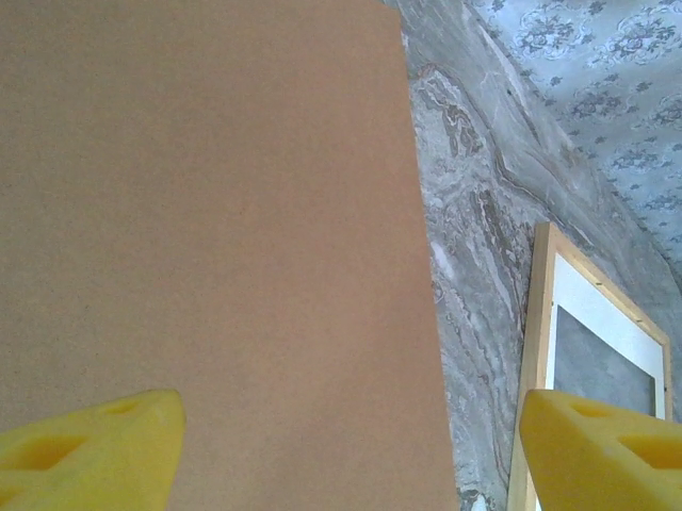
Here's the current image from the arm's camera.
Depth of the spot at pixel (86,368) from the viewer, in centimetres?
Roughly 16.2 centimetres.
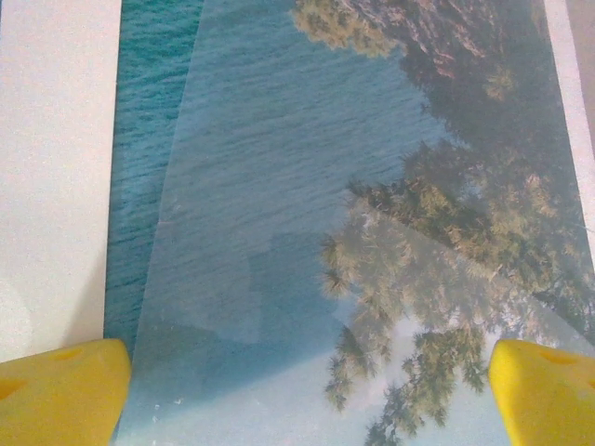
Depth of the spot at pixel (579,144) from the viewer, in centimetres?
Roughly 17.9 centimetres.
